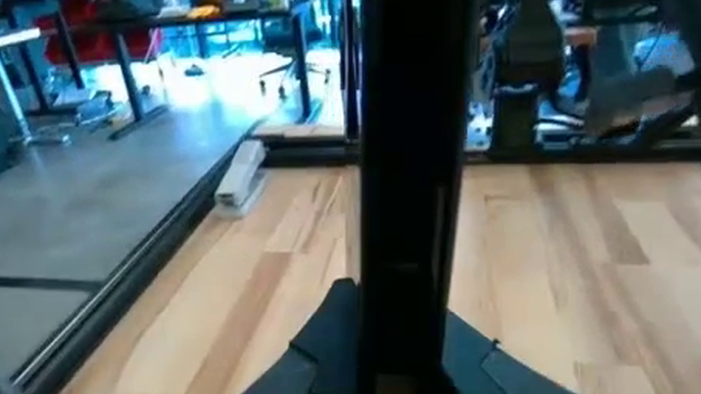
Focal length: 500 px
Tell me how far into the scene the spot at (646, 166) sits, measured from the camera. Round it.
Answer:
The distance from the camera to the spot at (646, 166) is 23in.
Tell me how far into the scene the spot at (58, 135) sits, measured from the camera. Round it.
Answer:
The distance from the camera to the spot at (58, 135) is 152in.
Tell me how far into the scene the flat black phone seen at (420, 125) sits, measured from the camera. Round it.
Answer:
The distance from the camera to the flat black phone seen at (420, 125) is 2in.
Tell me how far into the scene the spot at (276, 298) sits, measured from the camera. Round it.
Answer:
The distance from the camera to the spot at (276, 298) is 17in.
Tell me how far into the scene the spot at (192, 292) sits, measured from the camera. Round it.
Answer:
The distance from the camera to the spot at (192, 292) is 18in.
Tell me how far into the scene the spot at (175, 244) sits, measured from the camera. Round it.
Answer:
The distance from the camera to the spot at (175, 244) is 21in.
